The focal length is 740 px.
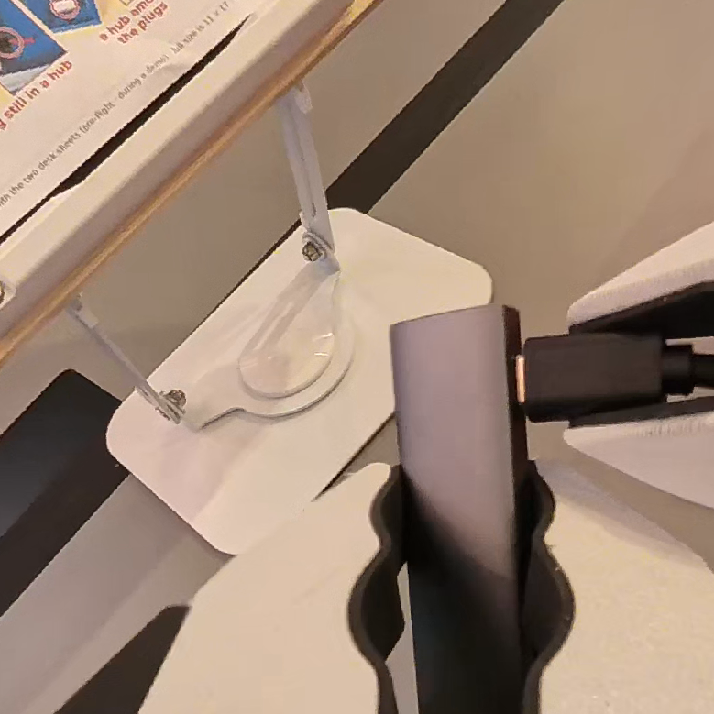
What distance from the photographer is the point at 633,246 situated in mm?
432

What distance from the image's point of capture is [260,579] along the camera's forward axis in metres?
0.10

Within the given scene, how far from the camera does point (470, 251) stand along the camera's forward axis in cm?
48.1

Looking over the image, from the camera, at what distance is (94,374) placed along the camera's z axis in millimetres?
547

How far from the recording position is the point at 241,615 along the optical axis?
8.9 centimetres

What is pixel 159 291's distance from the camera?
0.57m

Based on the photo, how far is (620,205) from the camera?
45.6cm

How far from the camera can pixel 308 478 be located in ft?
1.35
